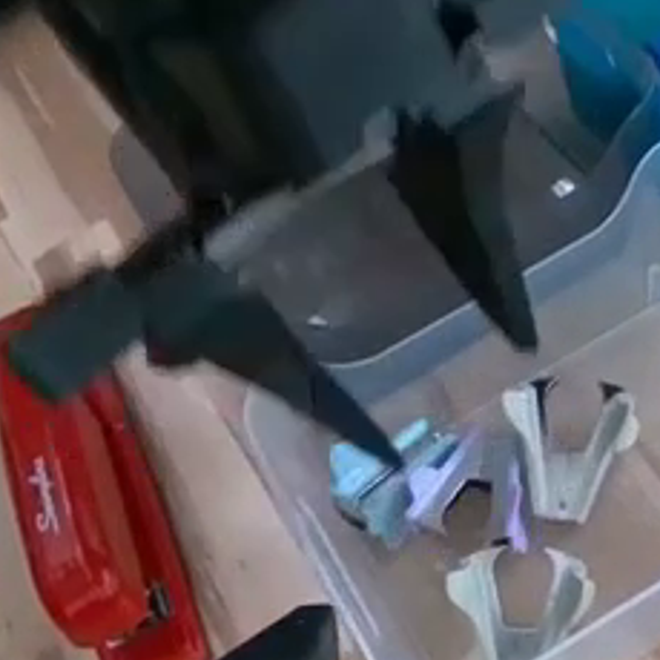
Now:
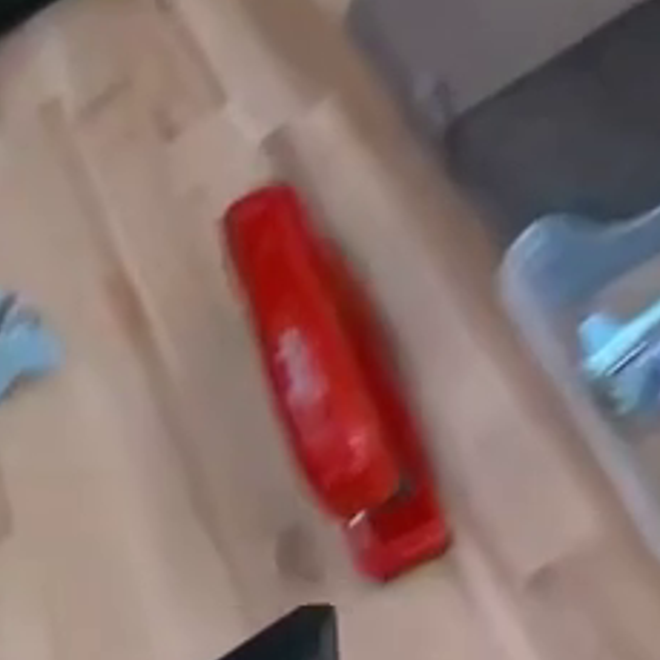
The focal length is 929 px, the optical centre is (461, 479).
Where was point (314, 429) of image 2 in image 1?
[62, 554]
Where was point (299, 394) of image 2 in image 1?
[50, 519]
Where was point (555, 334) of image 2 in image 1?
[306, 459]
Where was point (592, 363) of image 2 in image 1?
[343, 485]
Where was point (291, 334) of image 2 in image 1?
[45, 457]
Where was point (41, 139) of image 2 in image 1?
out of view
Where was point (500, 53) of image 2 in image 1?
hidden
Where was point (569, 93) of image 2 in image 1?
[336, 225]
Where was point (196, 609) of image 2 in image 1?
out of view
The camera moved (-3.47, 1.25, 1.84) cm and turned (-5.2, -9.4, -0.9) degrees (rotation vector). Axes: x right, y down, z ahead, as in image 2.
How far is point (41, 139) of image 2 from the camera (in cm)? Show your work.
In image 1: out of view, so can't triangulate
Depth by eye ≈ 53.4 cm
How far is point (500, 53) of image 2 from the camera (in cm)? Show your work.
In image 1: hidden, so can't triangulate
Depth by eye ≈ 44.6 cm
